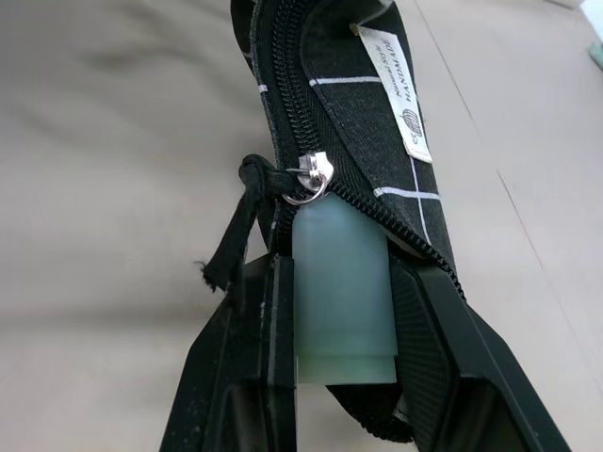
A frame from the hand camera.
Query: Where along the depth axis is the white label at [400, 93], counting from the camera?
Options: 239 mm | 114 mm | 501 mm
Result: 114 mm
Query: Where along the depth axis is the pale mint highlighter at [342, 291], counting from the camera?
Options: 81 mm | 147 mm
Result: 81 mm
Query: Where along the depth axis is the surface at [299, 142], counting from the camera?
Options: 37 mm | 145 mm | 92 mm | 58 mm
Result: 92 mm
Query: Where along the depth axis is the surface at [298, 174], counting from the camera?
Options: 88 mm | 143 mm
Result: 88 mm
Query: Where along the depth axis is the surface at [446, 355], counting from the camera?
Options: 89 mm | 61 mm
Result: 61 mm
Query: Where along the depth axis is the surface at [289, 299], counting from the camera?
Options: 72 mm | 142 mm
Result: 72 mm
